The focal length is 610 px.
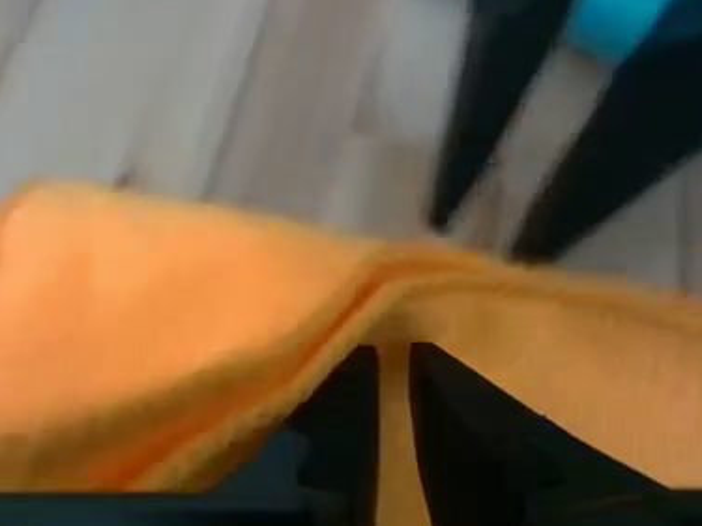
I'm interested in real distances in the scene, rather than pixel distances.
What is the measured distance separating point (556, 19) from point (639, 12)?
80 millimetres

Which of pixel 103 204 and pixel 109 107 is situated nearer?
pixel 103 204

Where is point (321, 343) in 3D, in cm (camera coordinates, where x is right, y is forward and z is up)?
(-0.7, 13.3, -1.8)

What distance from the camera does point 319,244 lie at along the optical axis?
145mm

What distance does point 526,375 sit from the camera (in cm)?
13.0

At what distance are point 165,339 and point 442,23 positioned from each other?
0.121 m

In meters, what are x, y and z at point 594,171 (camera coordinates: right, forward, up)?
(0.044, 0.110, 0.017)

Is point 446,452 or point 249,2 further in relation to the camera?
point 249,2

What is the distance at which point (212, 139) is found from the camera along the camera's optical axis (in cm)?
17.0

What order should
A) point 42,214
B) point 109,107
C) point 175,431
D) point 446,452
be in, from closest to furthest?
point 446,452 → point 175,431 → point 42,214 → point 109,107

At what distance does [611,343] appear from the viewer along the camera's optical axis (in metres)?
0.135

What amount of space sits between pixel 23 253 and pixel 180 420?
59 millimetres

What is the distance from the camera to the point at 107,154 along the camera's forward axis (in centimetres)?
17.0

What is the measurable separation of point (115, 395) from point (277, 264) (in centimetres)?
4.7

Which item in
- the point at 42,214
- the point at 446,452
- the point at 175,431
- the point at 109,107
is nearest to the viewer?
the point at 446,452

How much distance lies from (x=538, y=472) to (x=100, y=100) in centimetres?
16.5

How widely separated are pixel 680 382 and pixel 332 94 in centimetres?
11.4

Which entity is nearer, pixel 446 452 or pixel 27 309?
pixel 446 452

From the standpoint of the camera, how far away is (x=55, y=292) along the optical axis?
142 mm

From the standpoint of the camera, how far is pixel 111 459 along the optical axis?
0.425 ft

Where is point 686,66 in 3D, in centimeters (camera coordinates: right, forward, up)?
(5.6, 10.2, 3.3)

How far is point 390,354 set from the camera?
0.427 ft

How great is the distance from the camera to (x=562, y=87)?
0.554 ft
